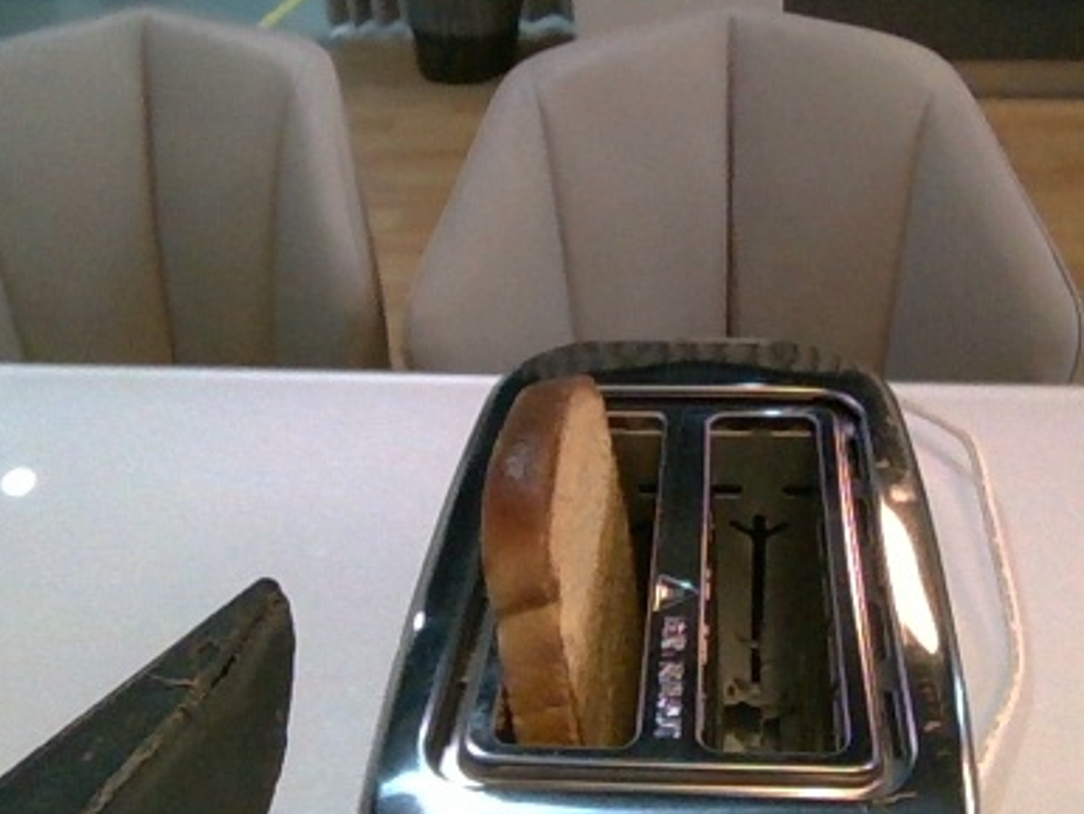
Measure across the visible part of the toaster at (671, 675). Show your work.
Real size ≈ 15.4 cm
Endpoints: (392, 675), (961, 675)
Apparent size = 961 − 392 = 569 px
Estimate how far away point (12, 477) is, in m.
0.694
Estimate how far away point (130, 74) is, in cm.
95.3
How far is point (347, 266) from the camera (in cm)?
87.8
